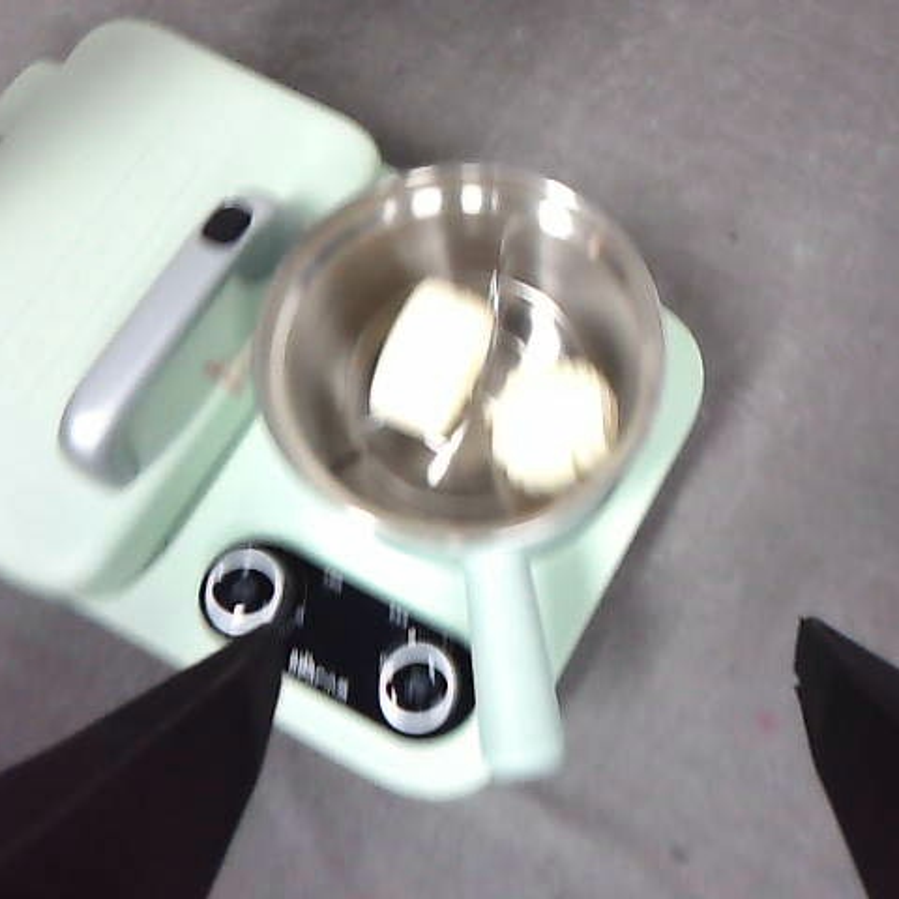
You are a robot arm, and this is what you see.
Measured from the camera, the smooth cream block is 0.33 m away.
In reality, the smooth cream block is 0.04 m wide.
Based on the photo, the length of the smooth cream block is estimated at 0.06 m.
